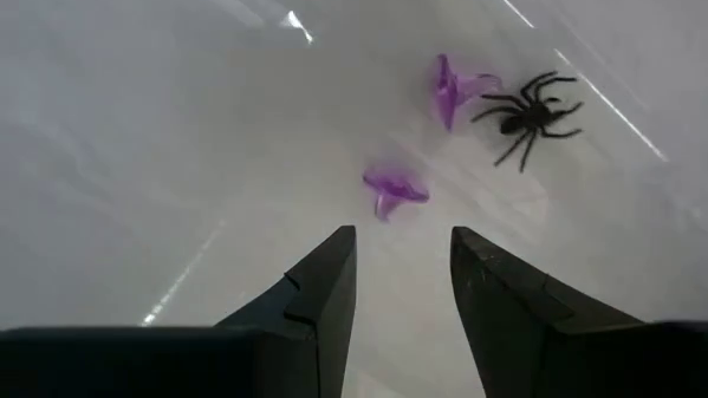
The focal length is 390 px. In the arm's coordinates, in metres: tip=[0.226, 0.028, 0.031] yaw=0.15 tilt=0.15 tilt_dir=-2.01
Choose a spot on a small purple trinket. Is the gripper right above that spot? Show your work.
Small purple trinket: pixel (397, 187)
Going straight down, the gripper lands at: (412, 188)
Error right in the image ≈ -0.005 m
Error up in the image ≈ 0.001 m
Image right, in the arm's axes = (cos(yaw), sin(yaw)) = (cos(0.15), sin(0.15)) = (0.989, 0.149)
Image up, in the arm's axes = (-sin(yaw), cos(yaw)) = (-0.149, 0.989)
Move = error right · image right + error up · image up = -0.005 · (0.989, 0.149) + 0.001 · (-0.149, 0.989) = (-0.005, 0.000) m
Goal = tip + move = (0.226, 0.028) + (-0.005, 0.000) = (0.221, 0.028) m
Length of the move = √((-0.005)² + 0.000²) = 0.005 m
Lined up (within 0.02 m)? 0.005 < 0.02, so yes
